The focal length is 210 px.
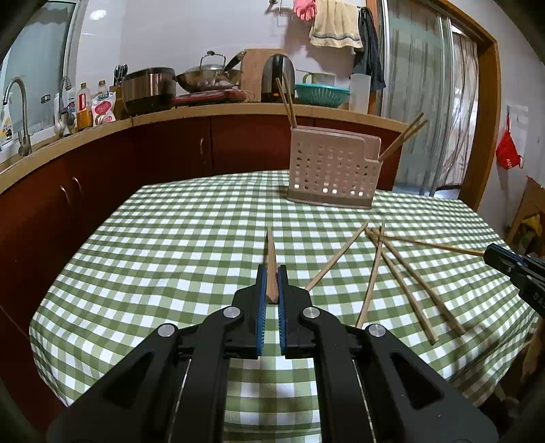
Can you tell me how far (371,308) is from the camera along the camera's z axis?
20.6 cm

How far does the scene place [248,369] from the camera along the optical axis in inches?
5.89

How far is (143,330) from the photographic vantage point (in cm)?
16.6

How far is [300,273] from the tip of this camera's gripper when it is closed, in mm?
135

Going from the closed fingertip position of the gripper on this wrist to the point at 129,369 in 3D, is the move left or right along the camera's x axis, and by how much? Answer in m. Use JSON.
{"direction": "left", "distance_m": 0.044}

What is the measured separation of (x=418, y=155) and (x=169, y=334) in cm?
194.6

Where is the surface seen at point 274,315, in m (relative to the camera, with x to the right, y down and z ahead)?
(0.002, 0.100, 0.204)

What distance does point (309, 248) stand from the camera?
299 millimetres

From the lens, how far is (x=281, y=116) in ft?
2.141

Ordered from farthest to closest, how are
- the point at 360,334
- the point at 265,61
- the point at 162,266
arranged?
the point at 265,61 → the point at 162,266 → the point at 360,334

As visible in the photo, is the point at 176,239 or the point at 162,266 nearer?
the point at 162,266

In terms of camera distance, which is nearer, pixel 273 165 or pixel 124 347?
pixel 124 347

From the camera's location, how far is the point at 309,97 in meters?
0.877

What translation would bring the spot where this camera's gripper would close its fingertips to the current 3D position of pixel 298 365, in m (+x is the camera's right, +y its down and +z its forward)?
(0.024, 0.096, 0.024)

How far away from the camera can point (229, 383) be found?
0.135 m

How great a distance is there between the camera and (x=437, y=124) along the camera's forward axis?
1.191 metres

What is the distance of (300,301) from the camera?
0.280 feet

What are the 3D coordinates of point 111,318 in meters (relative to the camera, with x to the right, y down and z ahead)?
(-0.185, 0.113, 0.170)

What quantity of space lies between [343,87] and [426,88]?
891 mm

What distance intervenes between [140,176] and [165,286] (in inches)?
30.08

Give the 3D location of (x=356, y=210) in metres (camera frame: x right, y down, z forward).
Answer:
(0.171, -0.020, 0.404)

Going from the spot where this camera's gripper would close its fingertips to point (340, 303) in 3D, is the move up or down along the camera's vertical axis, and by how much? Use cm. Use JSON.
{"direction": "down", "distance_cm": 5.9}

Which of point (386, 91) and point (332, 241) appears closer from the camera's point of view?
point (332, 241)

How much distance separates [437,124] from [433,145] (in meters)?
0.186

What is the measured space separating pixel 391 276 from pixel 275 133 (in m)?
0.597

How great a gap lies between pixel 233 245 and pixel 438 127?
6.070ft

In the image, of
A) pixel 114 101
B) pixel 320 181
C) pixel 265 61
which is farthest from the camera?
pixel 265 61
